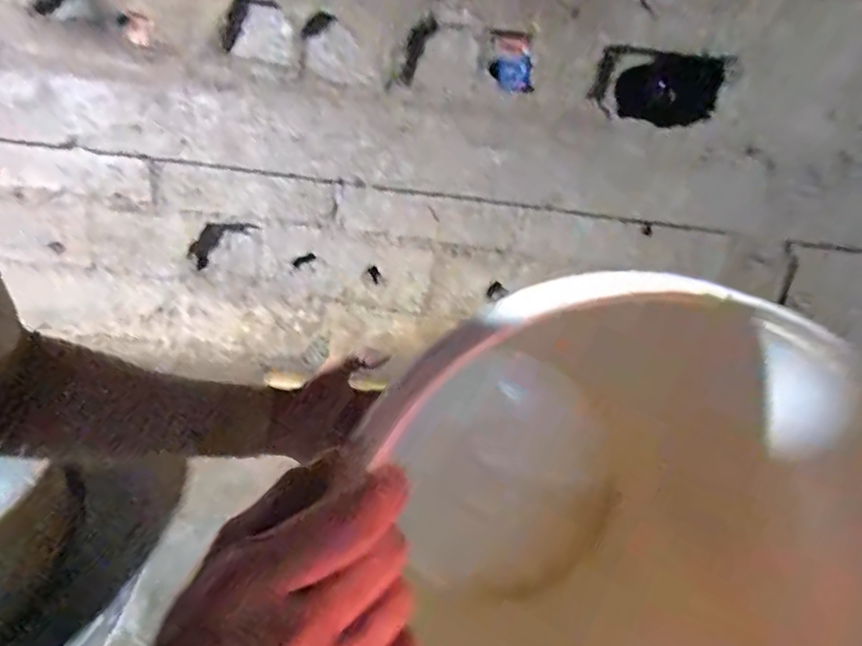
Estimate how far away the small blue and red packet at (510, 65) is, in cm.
116.1
